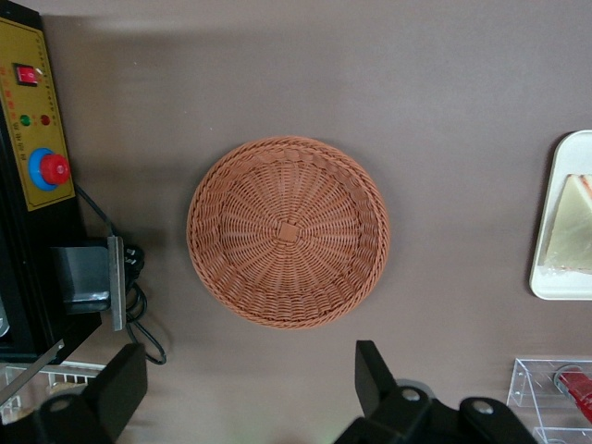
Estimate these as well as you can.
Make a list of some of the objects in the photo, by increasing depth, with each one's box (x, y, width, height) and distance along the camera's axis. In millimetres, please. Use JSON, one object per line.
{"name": "black yellow control box", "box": [0, 0, 100, 361], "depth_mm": 482}
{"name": "white tray", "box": [530, 130, 62, 170], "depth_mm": 514}
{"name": "round wicker basket", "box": [187, 137, 202, 191], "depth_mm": 561}
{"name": "clear acrylic box", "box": [507, 358, 85, 86], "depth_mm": 642}
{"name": "clear acrylic box", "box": [0, 362, 105, 63], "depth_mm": 648}

